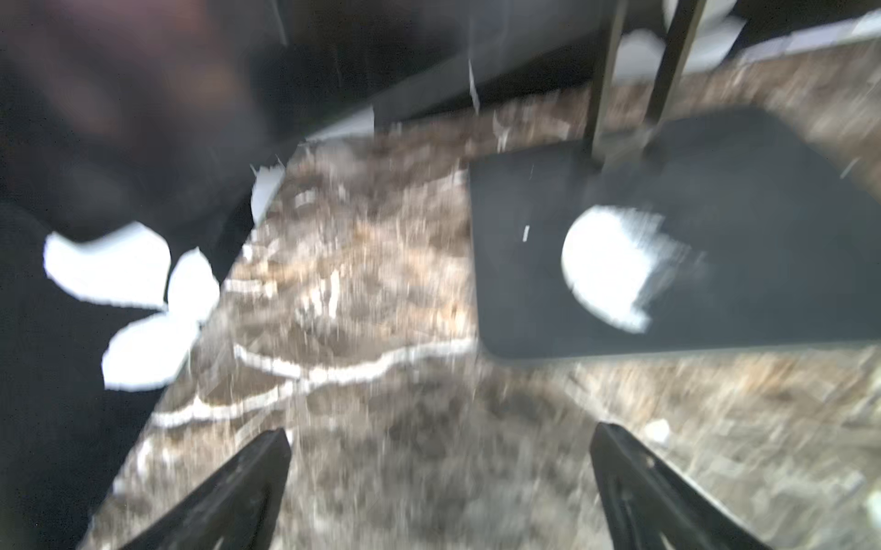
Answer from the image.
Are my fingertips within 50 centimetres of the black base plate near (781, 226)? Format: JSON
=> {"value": true}
